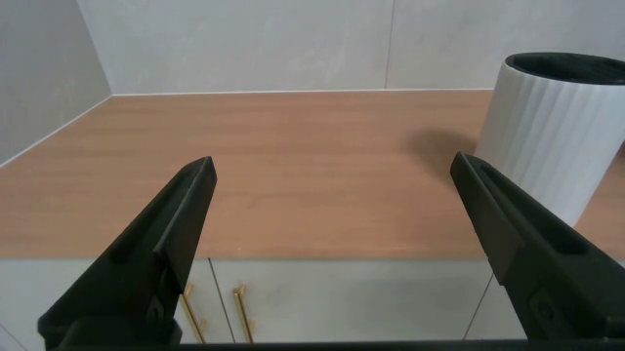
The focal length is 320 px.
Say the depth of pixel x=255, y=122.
About 0.680 m.
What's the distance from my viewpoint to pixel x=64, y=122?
About 0.695 m.
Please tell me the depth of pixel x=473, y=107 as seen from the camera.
About 0.734 m.
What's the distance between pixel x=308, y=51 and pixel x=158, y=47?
About 0.368 m.
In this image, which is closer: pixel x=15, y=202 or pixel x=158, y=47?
Pixel x=15, y=202.
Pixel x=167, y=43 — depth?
About 0.775 m.
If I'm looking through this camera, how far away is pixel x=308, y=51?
About 0.789 m.
